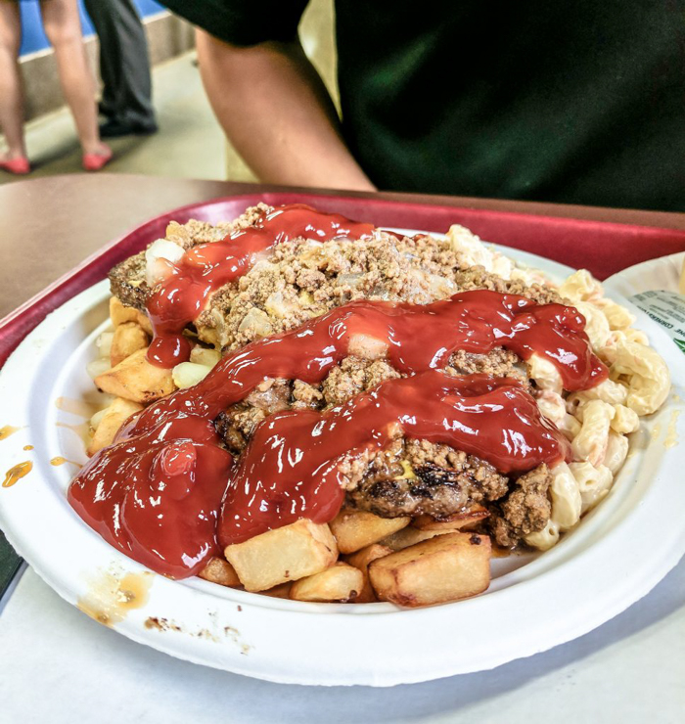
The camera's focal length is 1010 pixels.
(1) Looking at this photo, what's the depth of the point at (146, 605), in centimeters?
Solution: 30.1
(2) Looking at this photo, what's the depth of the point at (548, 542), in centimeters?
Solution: 33.0
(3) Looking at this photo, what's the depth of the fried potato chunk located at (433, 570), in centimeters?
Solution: 30.7
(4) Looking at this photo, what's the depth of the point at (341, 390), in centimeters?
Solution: 33.9
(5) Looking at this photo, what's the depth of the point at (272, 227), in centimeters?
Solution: 41.4
